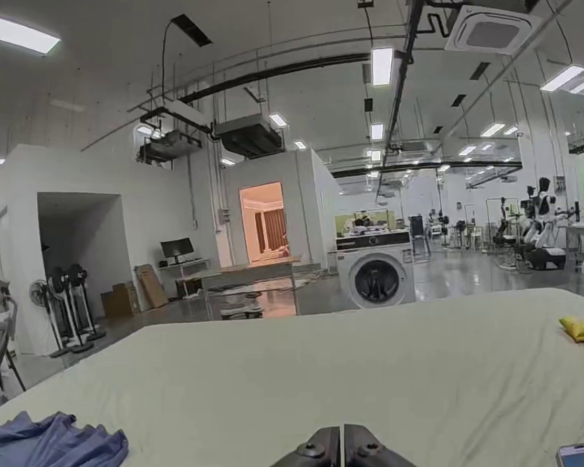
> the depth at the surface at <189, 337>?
approximately 1103 millimetres
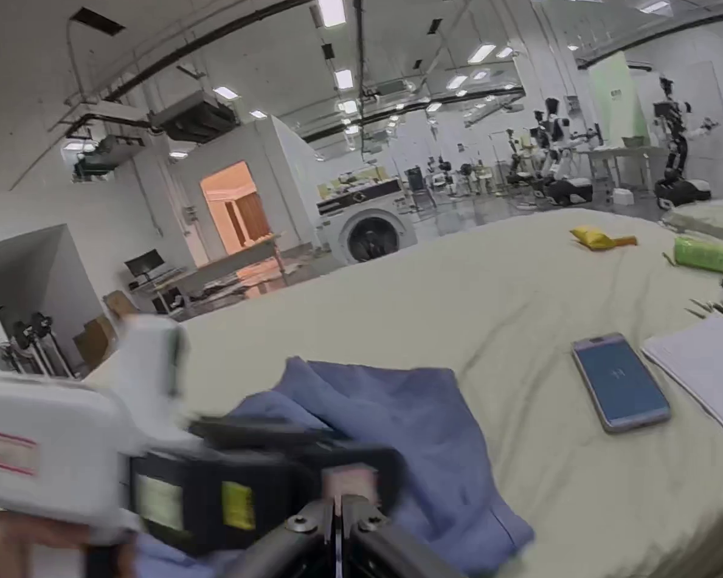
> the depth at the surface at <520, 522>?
approximately 183 millimetres
